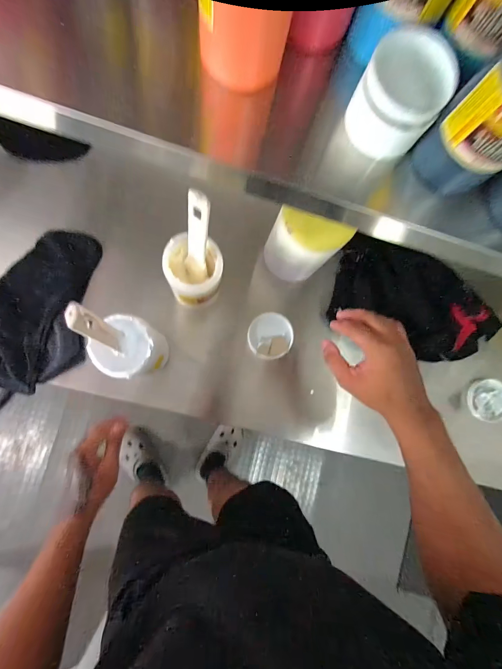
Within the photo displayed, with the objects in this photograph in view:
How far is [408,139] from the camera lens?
0.356 metres

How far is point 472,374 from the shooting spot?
677 millimetres

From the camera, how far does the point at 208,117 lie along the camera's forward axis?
0.412 meters

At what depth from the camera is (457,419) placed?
2.290 feet

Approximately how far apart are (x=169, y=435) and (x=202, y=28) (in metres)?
1.270

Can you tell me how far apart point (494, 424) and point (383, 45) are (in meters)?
0.735

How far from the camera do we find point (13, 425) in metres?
1.240

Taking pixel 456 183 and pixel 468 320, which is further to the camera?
pixel 468 320

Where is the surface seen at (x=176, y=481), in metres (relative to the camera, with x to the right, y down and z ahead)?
(-0.319, 0.626, 1.281)

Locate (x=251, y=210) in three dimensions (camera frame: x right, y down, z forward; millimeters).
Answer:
(2, -367, 884)

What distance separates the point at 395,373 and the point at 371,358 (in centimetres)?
3.0

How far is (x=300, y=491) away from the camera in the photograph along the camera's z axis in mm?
1388

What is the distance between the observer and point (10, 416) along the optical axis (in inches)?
48.63

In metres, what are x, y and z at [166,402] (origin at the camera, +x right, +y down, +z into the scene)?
(-0.362, 0.294, 1.289)

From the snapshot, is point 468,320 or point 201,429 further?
point 201,429

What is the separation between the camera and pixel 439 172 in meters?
0.355

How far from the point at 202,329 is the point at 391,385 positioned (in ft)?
3.171

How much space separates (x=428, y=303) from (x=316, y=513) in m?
1.132

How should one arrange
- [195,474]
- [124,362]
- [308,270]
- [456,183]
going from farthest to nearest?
1. [195,474]
2. [308,270]
3. [124,362]
4. [456,183]

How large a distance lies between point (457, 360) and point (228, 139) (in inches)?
25.41

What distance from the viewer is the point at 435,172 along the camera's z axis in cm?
35.7

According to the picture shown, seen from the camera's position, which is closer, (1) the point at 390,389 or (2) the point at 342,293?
(1) the point at 390,389

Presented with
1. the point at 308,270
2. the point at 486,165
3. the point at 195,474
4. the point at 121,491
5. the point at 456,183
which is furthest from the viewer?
the point at 195,474
